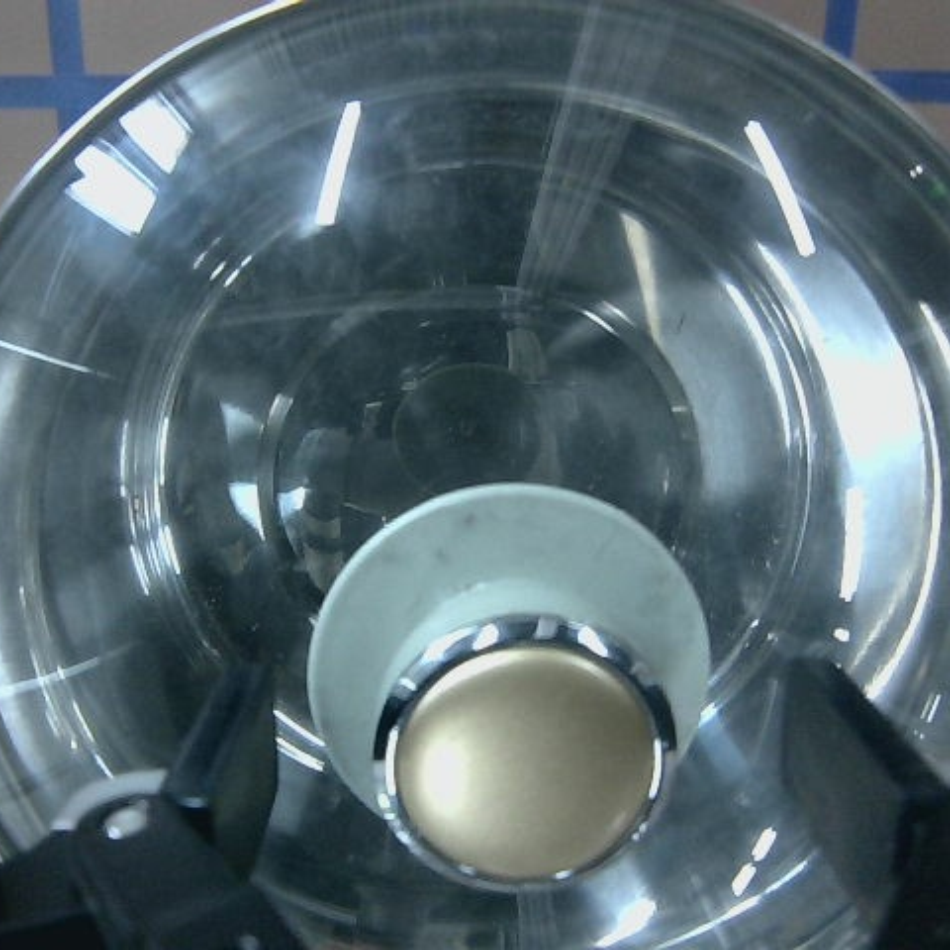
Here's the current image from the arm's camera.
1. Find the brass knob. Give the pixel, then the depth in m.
(537,760), 0.14 meters
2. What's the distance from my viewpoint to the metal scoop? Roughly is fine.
Not in view.
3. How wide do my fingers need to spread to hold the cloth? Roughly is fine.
Not in view.
